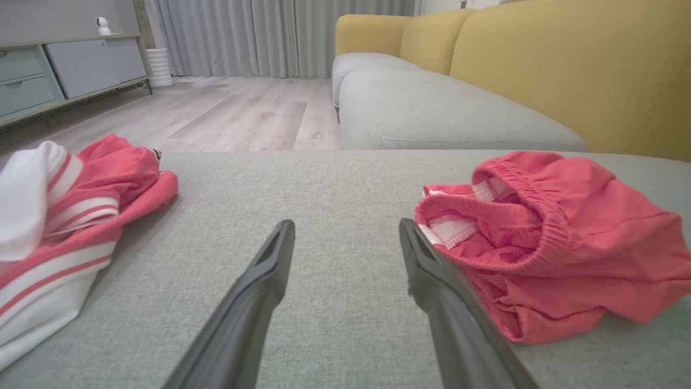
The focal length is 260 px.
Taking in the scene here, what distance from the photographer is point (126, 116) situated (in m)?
1.802

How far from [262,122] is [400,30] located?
164.0cm

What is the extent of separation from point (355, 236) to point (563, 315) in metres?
0.145

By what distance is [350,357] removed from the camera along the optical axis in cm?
14.6

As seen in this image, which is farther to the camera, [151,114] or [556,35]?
[151,114]

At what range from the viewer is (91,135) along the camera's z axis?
1496 mm

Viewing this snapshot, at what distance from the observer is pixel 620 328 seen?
15.9 centimetres

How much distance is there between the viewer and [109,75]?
1.891 metres

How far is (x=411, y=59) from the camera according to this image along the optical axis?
2134 millimetres

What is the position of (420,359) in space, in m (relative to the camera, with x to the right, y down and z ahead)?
(0.042, 0.085, 0.146)

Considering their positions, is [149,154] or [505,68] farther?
[505,68]

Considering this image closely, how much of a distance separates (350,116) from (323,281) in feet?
2.586

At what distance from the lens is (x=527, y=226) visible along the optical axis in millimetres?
157

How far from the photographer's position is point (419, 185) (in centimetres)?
29.3

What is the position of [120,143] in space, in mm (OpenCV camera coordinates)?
(-242, -68, 275)

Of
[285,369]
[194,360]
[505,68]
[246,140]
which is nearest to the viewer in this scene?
[194,360]

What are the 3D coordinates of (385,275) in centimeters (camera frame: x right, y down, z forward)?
(2.8, 5.0, 18.9)

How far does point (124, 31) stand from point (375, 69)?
2.741 meters

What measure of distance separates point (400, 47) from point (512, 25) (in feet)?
5.566

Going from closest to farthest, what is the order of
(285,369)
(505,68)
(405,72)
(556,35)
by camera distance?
(285,369) < (556,35) < (505,68) < (405,72)

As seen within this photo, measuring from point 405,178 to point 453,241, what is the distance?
12.5 cm

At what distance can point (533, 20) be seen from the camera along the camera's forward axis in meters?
0.861

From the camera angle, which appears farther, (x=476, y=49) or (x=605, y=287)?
(x=476, y=49)
